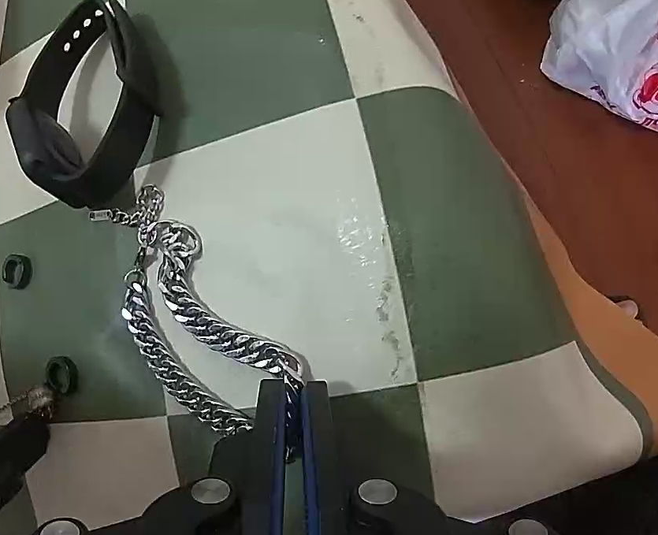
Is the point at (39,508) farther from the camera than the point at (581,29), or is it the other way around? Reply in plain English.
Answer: My answer is the point at (581,29).
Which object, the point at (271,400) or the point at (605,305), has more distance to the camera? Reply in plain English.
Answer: The point at (605,305) is farther.
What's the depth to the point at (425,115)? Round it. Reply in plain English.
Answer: Around 13cm.
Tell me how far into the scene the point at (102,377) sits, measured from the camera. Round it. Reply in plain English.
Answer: Roughly 14cm from the viewpoint.
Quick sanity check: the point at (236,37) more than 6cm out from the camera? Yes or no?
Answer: Yes
